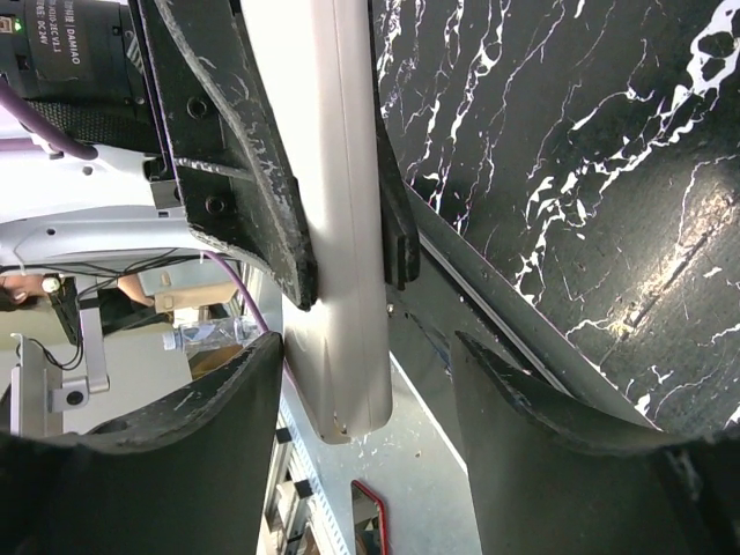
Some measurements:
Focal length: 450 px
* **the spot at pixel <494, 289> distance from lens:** 14 in
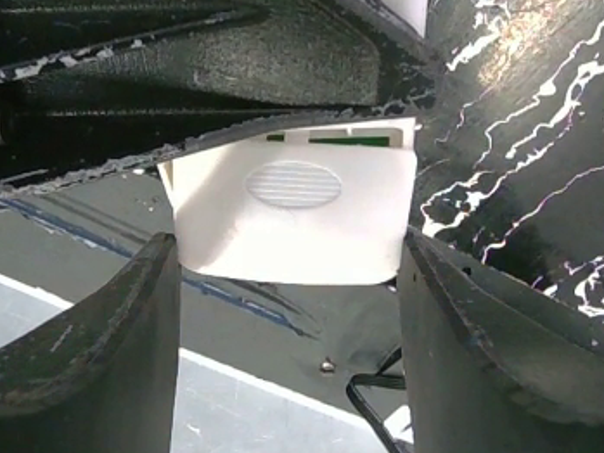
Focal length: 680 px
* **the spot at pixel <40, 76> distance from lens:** 4 in
